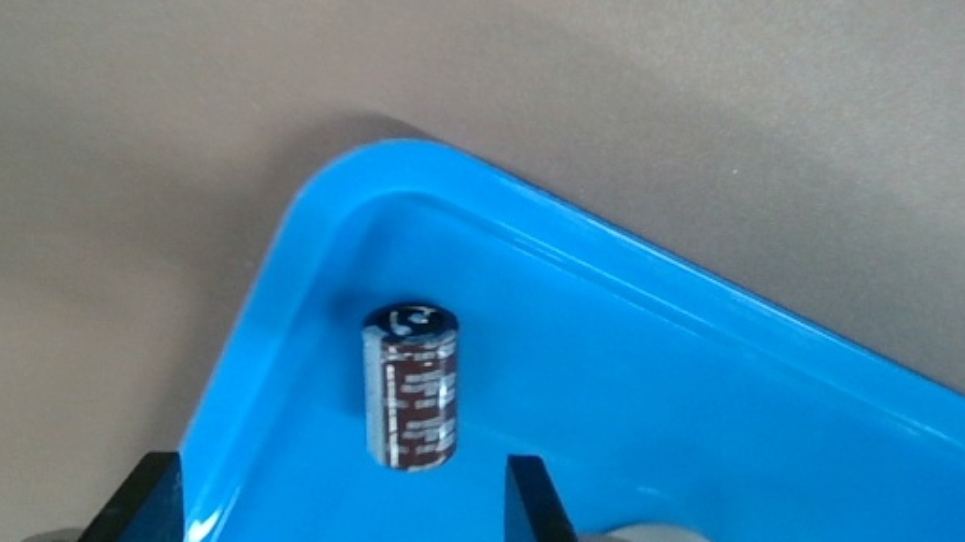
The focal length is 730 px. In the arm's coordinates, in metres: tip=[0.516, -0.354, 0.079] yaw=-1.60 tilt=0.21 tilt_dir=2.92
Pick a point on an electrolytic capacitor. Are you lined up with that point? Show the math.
Electrolytic capacitor: pixel (412, 387)
Going straight down, the gripper lands at: (361, 378)
Offset right in the image ≈ 0.016 m
Offset up in the image ≈ 0.000 m
Image right, in the arm's axes = (cos(yaw), sin(yaw)) = (cos(-1.60), sin(-1.60)) = (-0.029, -1.000)
Image up, in the arm's axes = (-sin(yaw), cos(yaw)) = (1.000, -0.029)
Move = offset right * image right + offset up * image up = 0.016 * (-0.029, -1.000) + 0.000 * (1.000, -0.029) = (0.000, -0.016) m
New position = tip + move = (0.516, -0.354) + (0.000, -0.016) = (0.516, -0.370) m
Length of the move = sqrt(0.000^2 + (-0.016)^2) = 0.016 m
Lined up (within 0.02 m)? 0.016 < 0.02, so yes
